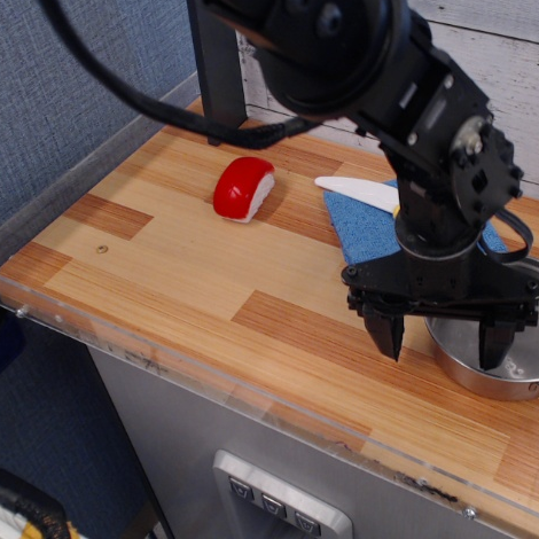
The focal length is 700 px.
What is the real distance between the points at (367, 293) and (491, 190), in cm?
10.5
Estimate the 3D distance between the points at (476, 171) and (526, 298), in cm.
9.8
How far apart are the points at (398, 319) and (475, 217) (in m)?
0.124
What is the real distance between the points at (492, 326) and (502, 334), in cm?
0.8
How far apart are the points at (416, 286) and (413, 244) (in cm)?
3.6
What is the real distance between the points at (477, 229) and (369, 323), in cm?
9.8
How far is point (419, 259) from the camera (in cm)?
31.4
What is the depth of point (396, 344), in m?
0.401
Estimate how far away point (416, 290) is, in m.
0.348
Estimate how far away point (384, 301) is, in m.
0.374
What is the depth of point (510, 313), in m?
0.355
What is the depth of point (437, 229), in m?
0.301
